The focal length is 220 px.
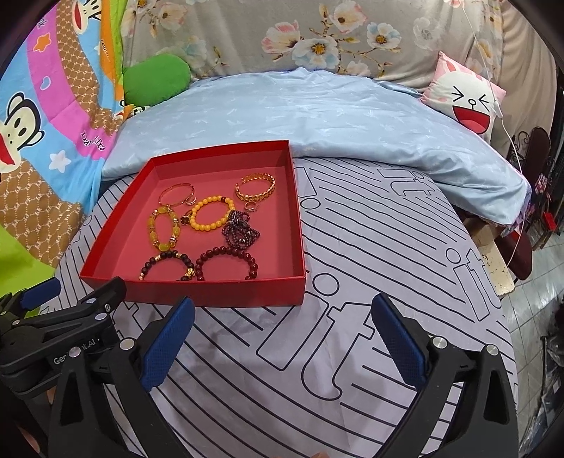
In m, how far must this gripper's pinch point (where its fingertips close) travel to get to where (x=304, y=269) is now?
0.036

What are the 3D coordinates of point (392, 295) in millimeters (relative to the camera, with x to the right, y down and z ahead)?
(109, 57, 193)

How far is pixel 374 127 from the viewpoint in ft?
1.328

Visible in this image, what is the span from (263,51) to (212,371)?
114.5 cm

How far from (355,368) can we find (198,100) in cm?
80.5

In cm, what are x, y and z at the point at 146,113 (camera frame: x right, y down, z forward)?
(-51.7, -46.8, 60.6)

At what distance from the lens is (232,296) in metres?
0.173

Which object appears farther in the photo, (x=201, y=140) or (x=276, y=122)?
(x=276, y=122)

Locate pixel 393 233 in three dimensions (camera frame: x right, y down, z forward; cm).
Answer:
(13.5, -0.4, 24.5)

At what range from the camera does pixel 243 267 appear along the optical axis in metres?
0.220

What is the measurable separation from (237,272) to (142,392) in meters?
0.178

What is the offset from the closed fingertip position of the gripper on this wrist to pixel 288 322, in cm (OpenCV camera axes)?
(0.4, 3.8, 5.4)

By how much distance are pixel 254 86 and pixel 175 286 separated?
822 millimetres

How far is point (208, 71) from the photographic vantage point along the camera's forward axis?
80.1 centimetres

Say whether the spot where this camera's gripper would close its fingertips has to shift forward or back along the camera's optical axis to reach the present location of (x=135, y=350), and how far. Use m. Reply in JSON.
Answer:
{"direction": "back", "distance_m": 0.072}

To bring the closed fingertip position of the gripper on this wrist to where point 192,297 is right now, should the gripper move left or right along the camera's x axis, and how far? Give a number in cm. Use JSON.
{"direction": "left", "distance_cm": 8.0}

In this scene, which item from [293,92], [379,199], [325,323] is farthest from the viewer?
[293,92]

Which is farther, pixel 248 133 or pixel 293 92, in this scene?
pixel 293 92

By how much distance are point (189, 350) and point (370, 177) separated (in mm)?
340

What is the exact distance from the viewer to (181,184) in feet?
1.066

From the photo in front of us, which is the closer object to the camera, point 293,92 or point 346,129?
point 346,129

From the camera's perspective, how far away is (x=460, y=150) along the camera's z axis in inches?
14.73

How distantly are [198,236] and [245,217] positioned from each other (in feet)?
0.208

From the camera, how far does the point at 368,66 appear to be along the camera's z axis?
0.768 meters

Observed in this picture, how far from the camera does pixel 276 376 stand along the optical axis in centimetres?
15.2

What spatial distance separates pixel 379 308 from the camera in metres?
0.095

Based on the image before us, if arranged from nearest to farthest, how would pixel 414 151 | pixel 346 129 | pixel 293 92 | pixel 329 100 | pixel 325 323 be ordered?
pixel 325 323
pixel 414 151
pixel 346 129
pixel 329 100
pixel 293 92
